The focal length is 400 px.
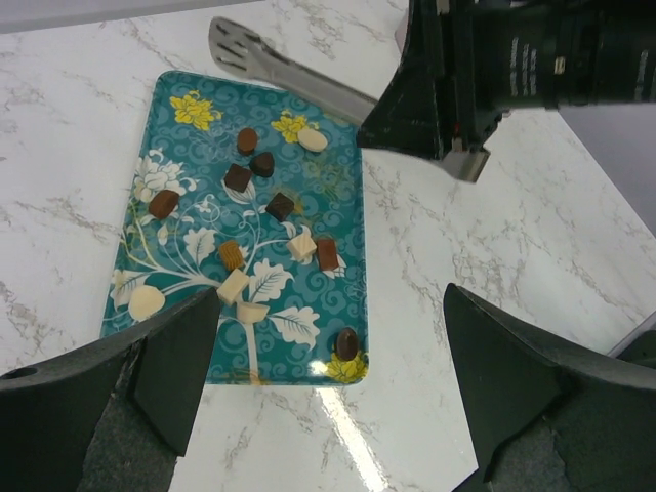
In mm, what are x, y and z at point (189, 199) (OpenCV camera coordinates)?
(-165, -54, 457)

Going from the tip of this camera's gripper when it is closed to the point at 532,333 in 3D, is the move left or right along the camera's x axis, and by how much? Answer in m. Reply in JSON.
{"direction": "right", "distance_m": 0.049}

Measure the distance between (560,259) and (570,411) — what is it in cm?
59.2

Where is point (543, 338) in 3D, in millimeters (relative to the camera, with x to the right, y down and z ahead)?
(49, 21, 93)

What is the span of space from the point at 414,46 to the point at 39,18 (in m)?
0.517

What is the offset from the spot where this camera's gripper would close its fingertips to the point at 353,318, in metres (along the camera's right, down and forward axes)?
(0.024, 0.062, 0.309)

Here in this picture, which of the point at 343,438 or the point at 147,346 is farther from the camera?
the point at 343,438

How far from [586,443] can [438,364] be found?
0.426 metres

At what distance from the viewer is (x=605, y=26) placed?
0.625 feet

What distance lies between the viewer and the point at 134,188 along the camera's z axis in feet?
1.428

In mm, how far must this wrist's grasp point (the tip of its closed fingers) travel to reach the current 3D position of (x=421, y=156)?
154

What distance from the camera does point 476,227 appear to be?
0.563 meters

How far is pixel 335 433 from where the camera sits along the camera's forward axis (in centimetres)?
40.9

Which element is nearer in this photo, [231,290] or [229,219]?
[231,290]

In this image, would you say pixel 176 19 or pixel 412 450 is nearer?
pixel 412 450

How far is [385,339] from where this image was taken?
46.3 cm

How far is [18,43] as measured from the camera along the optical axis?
478 mm

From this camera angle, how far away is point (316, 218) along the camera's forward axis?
1.616 feet

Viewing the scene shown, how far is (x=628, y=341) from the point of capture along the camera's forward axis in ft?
1.835

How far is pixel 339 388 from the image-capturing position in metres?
0.428

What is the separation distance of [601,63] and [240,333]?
36.6cm

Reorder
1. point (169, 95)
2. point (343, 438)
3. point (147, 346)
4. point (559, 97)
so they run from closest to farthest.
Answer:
point (147, 346), point (559, 97), point (343, 438), point (169, 95)

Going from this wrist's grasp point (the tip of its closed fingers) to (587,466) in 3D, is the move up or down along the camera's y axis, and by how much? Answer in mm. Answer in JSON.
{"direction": "down", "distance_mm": 19}

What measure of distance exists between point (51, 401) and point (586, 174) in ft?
2.581

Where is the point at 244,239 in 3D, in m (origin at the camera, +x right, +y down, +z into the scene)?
(-0.101, -0.009, 0.456)

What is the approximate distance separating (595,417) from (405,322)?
0.423 m

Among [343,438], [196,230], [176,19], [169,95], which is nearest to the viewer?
[343,438]
